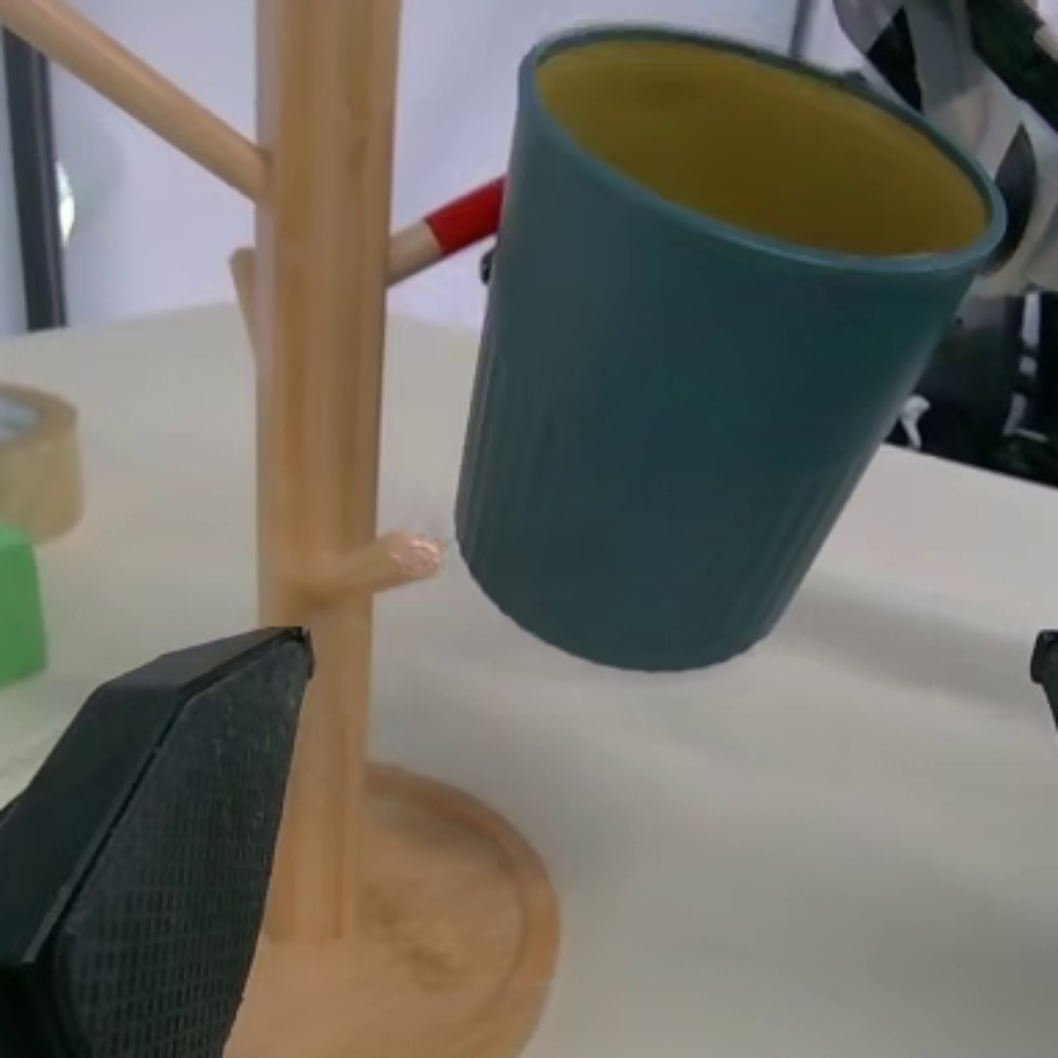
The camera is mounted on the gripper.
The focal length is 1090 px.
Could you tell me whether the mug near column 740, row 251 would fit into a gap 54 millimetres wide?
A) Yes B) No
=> B)
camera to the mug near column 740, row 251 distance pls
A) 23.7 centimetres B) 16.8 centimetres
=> B)
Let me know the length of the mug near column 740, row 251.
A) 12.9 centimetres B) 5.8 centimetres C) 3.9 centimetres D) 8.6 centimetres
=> A)
